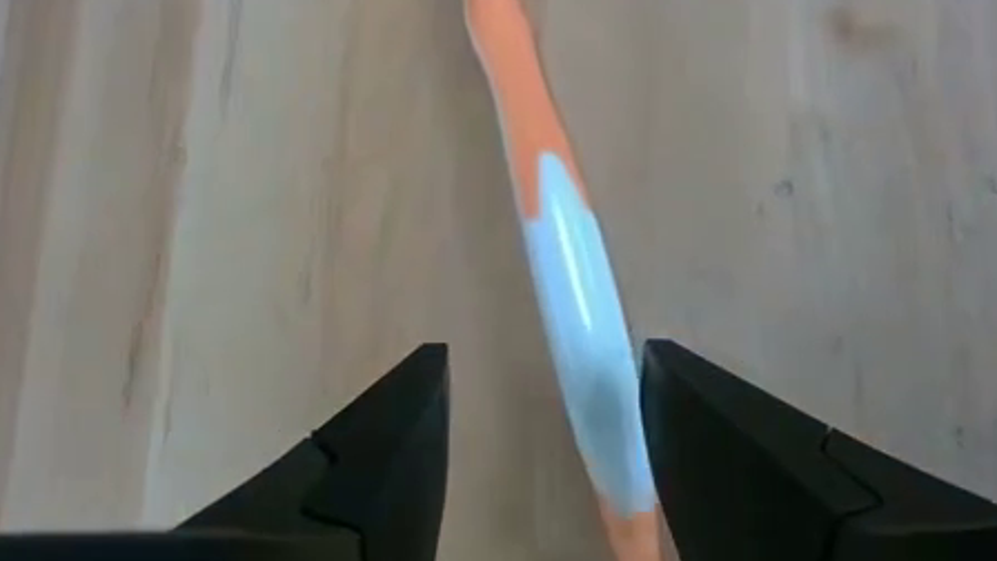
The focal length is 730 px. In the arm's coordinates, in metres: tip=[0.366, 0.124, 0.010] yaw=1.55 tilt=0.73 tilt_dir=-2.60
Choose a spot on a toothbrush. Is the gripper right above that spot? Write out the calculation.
Toothbrush: pixel (579, 308)
Where the gripper would land: (578, 380)
Offset right in the picture ≈ 0.001 m
Offset up in the picture ≈ 0.012 m
Picture right, in the arm's axes = (cos(yaw), sin(yaw)) = (cos(1.55), sin(1.55)) = (0.021, 1.000)
Picture up, in the arm's axes = (-sin(yaw), cos(yaw)) = (-1.000, 0.021)
Move = offset right × picture right + offset up × picture up = 0.001 × (0.021, 1.000) + 0.012 × (-1.000, 0.021) = (-0.012, 0.001) m
Target = tip + move = (0.366, 0.124) + (-0.012, 0.001) = (0.354, 0.125) m
Distance to move = √((-0.012)² + 0.001²) = 0.012 m
Lined up (within 0.02 m)? 0.012 < 0.02, so yes
